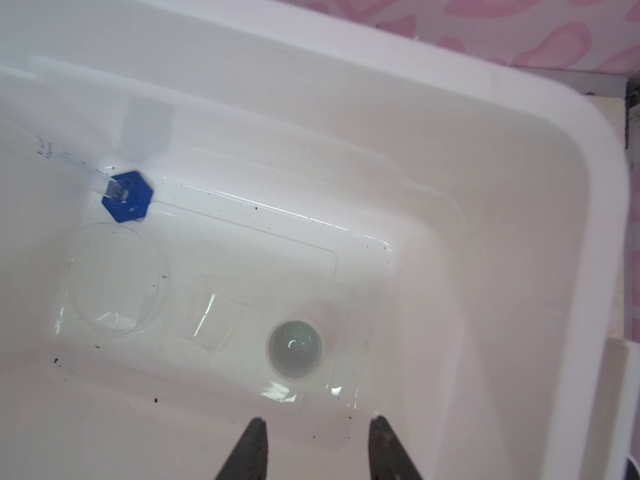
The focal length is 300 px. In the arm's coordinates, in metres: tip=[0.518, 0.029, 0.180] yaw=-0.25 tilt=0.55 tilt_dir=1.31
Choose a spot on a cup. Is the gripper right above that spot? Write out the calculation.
Cup: at (294, 348)
Where the gripper would land: (311, 342)
Gap right in the picture ≈ -0.014 m
Gap up in the picture ≈ -0.005 m
Picture right, in the arm's axes = (cos(yaw), sin(yaw)) = (cos(-0.25), sin(-0.25)) = (0.969, -0.247)
Picture up, in the arm's axes = (-sin(yaw), cos(yaw)) = (0.247, 0.969)
Move = gap right * picture right + gap up * picture up = -0.014 * (0.969, -0.247) + (-0.005) * (0.247, 0.969) = (-0.015, -0.001) m
Target = tip + move = (0.518, 0.029) + (-0.015, -0.001) = (0.503, 0.028) m
Length of the move = sqrt((-0.015)^2 + (-0.001)^2) = 0.015 m
Lined up (within 0.02 m)? 0.015 < 0.02, so yes
